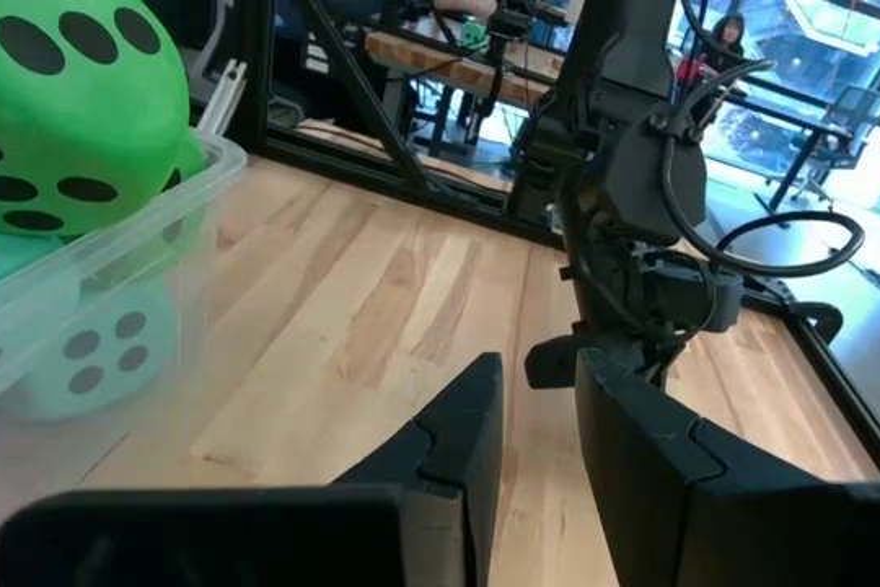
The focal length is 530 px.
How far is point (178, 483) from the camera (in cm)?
28.9
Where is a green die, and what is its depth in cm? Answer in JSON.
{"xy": [83, 97], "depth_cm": 16.6}
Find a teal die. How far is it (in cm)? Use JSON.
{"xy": [105, 361], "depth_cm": 29.3}
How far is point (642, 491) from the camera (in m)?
0.071
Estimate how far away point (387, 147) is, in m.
0.650
